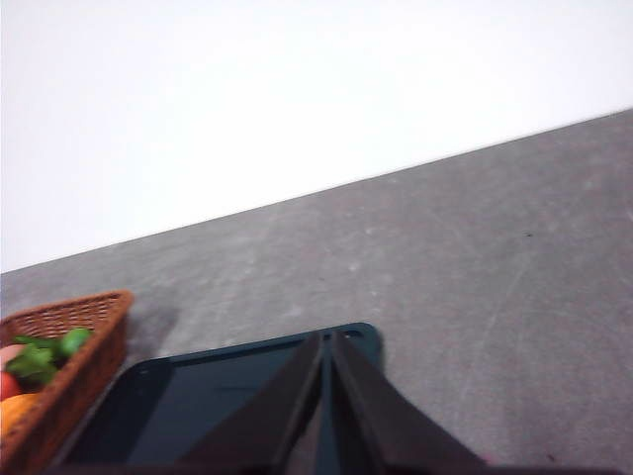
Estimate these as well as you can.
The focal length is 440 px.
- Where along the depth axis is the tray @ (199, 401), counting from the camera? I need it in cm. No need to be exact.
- About 39cm.
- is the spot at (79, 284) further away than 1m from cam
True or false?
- False
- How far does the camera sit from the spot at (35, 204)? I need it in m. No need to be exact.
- The depth is 0.83m.
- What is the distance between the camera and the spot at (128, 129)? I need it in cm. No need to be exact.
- The camera is 75cm from the spot at (128, 129).
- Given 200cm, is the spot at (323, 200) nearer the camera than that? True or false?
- True
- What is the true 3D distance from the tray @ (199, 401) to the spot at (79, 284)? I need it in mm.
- Roughly 452mm.
